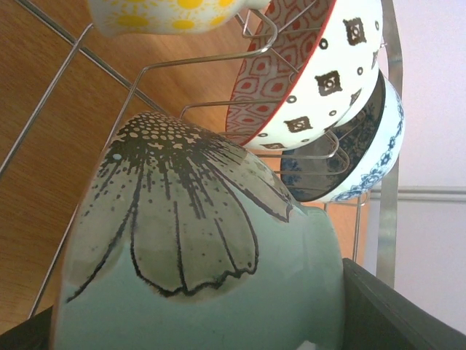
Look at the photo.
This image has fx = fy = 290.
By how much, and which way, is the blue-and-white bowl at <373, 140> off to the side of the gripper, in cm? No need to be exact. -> Right 8 centimeters.
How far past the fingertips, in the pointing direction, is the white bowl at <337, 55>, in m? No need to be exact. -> 0.05 meters.
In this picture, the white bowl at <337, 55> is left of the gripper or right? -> Right.
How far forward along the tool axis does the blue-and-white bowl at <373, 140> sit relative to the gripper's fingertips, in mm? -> 91 millimeters.
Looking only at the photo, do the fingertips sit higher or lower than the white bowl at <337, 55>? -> Lower.
